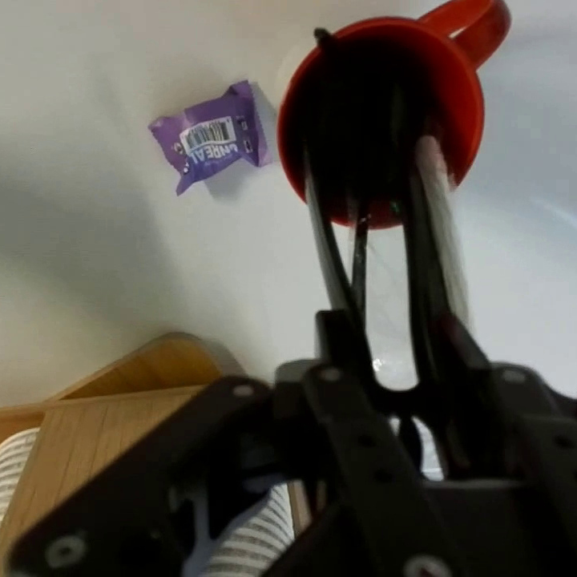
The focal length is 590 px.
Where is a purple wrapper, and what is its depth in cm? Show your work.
Position in the image: (211, 135)
Opposite edges: (166, 157), (259, 120)
Size in pixels = sqrt((259 - 166)^2 + (157 - 120)^2) = 100 px
Real size ≈ 5.8 cm
Distance from the camera = focal length * real size / size in pixels = 590 * 5.8 / 100 = 34.2 cm
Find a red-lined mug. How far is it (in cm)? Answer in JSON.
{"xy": [443, 54], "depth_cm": 23.0}
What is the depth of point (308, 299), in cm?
40.5
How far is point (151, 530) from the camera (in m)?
0.085
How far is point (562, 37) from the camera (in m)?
0.340
